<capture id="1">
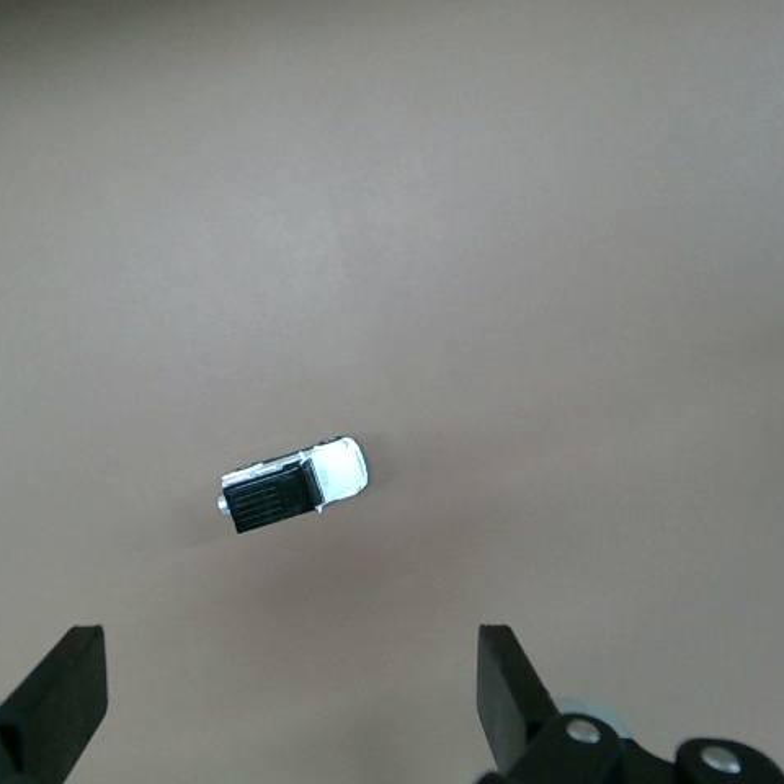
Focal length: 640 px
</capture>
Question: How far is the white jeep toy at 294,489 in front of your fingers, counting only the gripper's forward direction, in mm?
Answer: 365

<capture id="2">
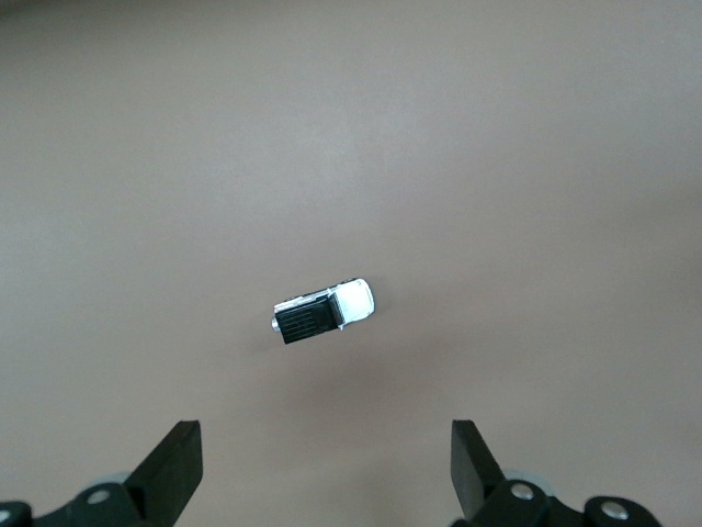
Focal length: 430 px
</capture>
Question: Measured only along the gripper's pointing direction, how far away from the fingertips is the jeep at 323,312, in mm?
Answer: 356

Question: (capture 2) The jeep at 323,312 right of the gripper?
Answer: Nope.

